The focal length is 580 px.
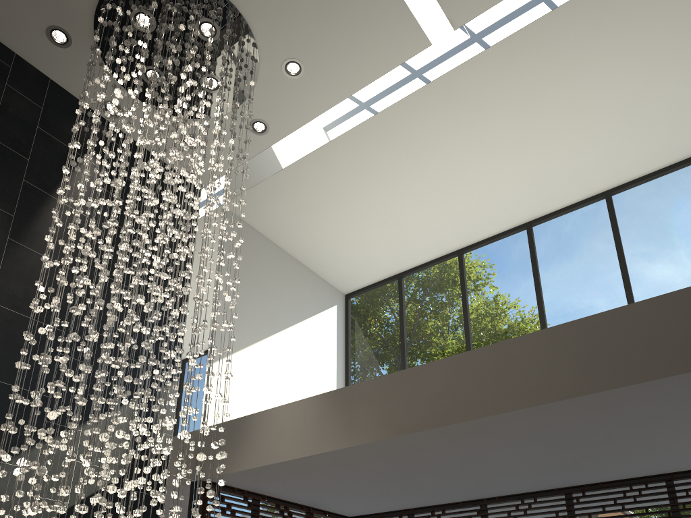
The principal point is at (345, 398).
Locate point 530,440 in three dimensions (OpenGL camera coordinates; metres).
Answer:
(1.34, -0.30, -4.20)

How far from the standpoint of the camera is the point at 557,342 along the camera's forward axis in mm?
3612

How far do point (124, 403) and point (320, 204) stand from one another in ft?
13.5

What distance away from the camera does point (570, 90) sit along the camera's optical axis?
5113 mm

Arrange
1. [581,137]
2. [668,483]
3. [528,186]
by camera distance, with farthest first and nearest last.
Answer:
[528,186] → [581,137] → [668,483]

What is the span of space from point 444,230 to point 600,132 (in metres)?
1.92

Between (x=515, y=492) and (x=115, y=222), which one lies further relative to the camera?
(x=515, y=492)

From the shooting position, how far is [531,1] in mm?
4393

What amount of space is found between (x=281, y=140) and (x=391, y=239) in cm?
193

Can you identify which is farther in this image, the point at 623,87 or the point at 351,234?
the point at 351,234

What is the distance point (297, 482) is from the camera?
5.36 metres

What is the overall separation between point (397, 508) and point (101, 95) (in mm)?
4714

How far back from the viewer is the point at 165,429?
16.9ft

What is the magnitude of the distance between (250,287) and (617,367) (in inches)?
169

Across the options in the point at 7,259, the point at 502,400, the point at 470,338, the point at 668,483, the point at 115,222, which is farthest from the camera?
the point at 470,338

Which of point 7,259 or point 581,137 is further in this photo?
point 581,137

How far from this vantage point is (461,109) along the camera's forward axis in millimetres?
5303

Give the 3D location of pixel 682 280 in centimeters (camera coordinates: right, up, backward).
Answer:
(321, 113, -554)

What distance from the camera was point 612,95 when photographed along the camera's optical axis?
203 inches

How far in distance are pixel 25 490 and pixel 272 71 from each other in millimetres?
3885

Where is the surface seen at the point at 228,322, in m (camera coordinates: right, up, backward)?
(-0.74, 0.48, -3.70)

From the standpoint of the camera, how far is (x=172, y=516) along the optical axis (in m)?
2.99

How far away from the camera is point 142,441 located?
4.93 metres
